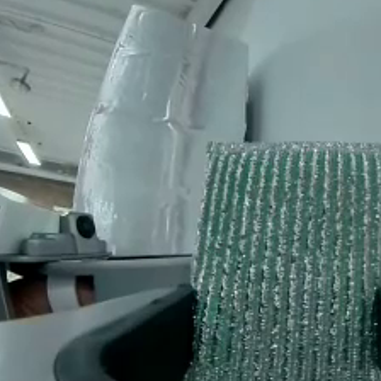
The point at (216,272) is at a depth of 9.8 centimetres.
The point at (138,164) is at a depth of 54.0 centimetres.
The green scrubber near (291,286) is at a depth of 8.5 centimetres.
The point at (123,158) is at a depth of 53.5 centimetres.
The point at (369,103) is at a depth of 35.9 centimetres.
